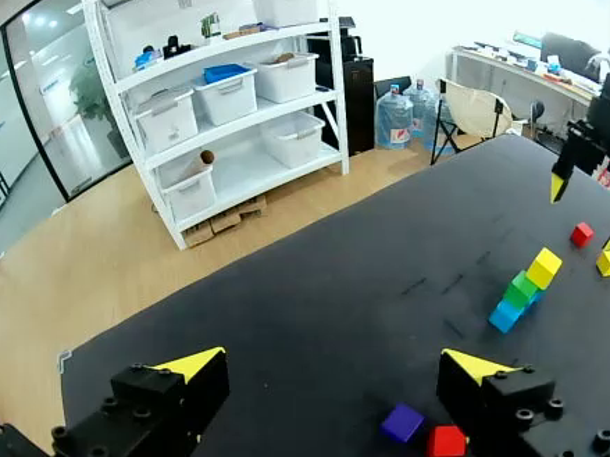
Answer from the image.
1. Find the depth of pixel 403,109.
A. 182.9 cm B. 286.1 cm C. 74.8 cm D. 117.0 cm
A.
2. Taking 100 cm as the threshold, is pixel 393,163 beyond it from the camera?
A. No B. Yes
B.
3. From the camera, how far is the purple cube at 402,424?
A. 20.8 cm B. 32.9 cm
A.
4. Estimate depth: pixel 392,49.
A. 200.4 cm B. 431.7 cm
A.
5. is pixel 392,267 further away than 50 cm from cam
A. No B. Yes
A.
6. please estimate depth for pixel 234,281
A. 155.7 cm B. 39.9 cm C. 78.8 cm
B.
